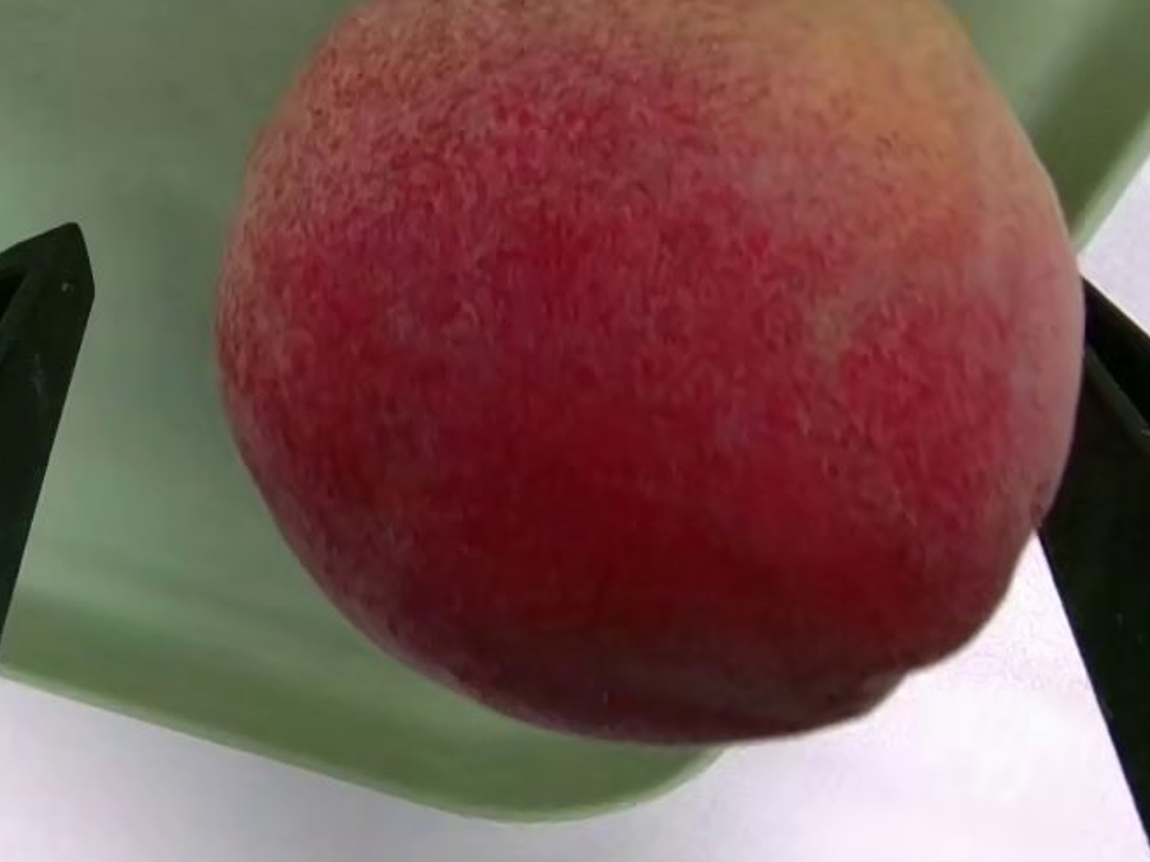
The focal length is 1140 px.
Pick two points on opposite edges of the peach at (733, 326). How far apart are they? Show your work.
Actual span ≈ 6.3 cm
Edge pixels: (226, 249), (1079, 380)
Span in the image = √((1079 - 226)² + (380 - 249)²) = 863 px
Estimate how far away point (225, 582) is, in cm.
17.1
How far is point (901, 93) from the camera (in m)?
0.076
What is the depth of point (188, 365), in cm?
15.3
